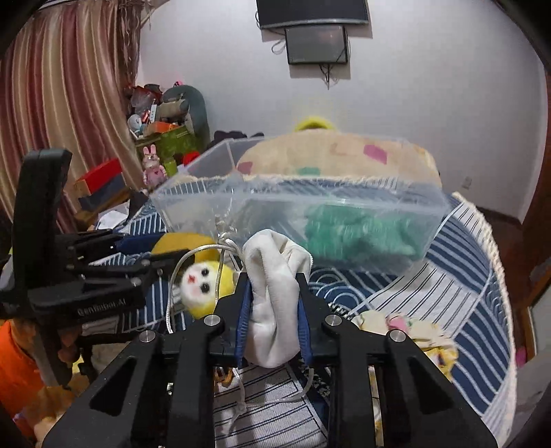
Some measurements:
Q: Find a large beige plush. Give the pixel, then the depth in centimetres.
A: <337, 162>, 27 centimetres
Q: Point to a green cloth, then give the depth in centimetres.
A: <361, 231>, 14 centimetres
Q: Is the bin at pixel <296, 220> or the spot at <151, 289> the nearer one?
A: bin at pixel <296, 220>
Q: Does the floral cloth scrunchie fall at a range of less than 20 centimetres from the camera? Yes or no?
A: Not in view
